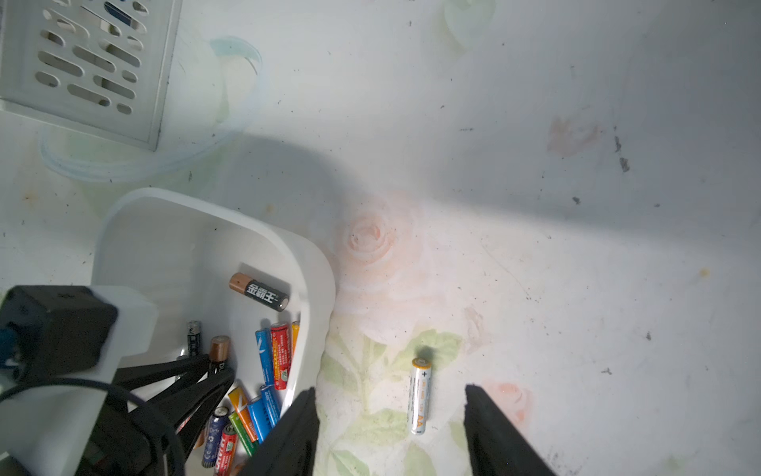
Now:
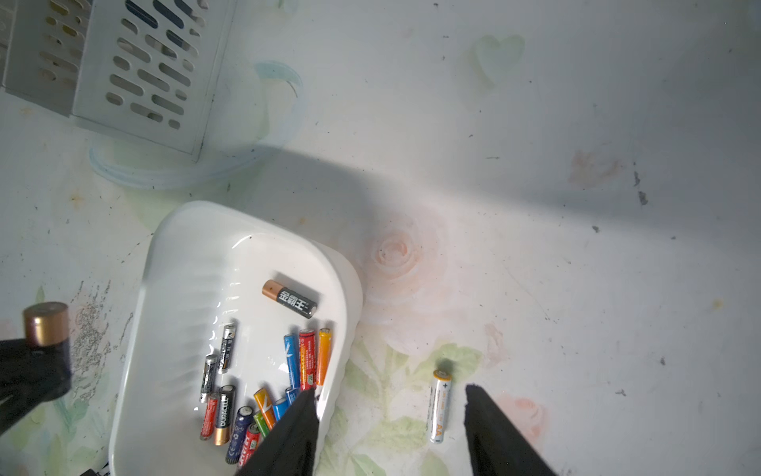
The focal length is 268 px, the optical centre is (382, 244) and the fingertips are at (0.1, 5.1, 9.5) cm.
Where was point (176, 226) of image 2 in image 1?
[125, 218]
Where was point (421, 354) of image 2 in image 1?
[399, 343]
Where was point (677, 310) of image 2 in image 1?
[663, 282]
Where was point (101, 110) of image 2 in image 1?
[33, 92]
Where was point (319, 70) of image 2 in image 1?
[279, 43]
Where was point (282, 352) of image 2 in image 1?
[255, 349]
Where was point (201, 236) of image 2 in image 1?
[156, 228]
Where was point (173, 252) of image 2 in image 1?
[127, 247]
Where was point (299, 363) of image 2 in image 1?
[272, 359]
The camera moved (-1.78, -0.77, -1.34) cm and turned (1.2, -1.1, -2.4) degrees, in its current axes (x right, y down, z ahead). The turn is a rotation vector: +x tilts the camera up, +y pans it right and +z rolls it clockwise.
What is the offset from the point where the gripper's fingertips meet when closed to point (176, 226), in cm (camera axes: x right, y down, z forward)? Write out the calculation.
In image 1: (125, 218)
Lens distortion: small
With the camera's turn undone = (125, 218) rotated by (-1.2, 1.1, 2.4) degrees = (136, 214)
Parallax in x = 136 − 176 = -40 px
Pixels from centre = 136 − 382 = -246 px
Depth = (focal length × move right − pixels from centre × move ahead) / parallax = (268 × (-1.78) − (-246) × (-1.34)) / (-40) = (-477.04 − 329.64) / (-40) = -806.68 / (-40) = 20.2 cm
Right of the camera = (x − centre x) × depth / focal length = (176 − 382) × 20.2 / 268 = -15.5 cm
Down from the camera = (y − centre y) × depth / focal length = (226 − 244) × 20.2 / 268 = -1.4 cm
Offset = (right, down, depth) − fingertips = (-15.5, -1.4, 20.2) − (0.1, 5.1, 9.5) = (-15.6, -6.5, 10.7) cm
Is that point where the fingertips would close? no
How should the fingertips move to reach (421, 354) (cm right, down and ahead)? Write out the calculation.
In image 1: (399, 343)
Lens distortion: small
With the camera's turn undone = (399, 343) rotated by (-1.2, 1.1, 2.4) degrees = (400, 350)
Parallax in x = 400 − 421 = -21 px
Pixels from centre = 400 − 382 = 18 px
Depth = (focal length × move right − pixels from centre × move ahead) / parallax = (268 × (-1.78) − 18 × (-1.34)) / (-21) = (-477.04 − (-24.12)) / (-21) = -452.92 / (-21) = 21.6 cm
Right of the camera ≈ 3.2 cm
Down from the camera ≈ 8.3 cm
Offset = (right, down, depth) − fingertips = (3.2, 8.3, 21.6) − (0.1, 5.1, 9.5) = (3.1, 3.2, 12.1) cm
Is that point where the fingertips would close? no
